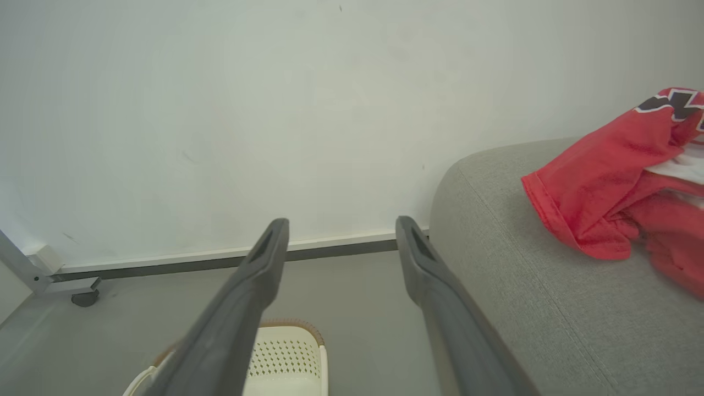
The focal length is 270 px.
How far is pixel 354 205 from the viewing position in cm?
69.9

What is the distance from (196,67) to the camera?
1.734 ft

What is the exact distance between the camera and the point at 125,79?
0.537 metres

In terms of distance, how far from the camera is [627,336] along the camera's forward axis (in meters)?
0.198

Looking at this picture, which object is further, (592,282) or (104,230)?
(104,230)

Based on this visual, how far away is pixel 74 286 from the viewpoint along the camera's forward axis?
0.714 meters

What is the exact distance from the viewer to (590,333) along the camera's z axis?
0.214 metres

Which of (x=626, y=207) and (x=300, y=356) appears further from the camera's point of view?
(x=300, y=356)

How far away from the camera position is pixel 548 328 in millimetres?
240

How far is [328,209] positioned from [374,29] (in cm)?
41.6

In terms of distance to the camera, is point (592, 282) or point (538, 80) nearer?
point (592, 282)

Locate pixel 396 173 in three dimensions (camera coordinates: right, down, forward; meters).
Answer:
(0.114, -0.056, 0.652)

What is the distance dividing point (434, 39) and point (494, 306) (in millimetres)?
473

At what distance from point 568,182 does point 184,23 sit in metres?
0.649

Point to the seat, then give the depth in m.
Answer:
(522, 275), 0.288 m

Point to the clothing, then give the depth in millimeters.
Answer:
(605, 176), 229 millimeters

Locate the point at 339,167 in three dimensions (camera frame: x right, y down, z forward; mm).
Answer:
(-24, -70, 643)

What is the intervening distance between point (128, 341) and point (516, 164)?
918mm

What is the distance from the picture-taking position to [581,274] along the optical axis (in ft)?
0.819
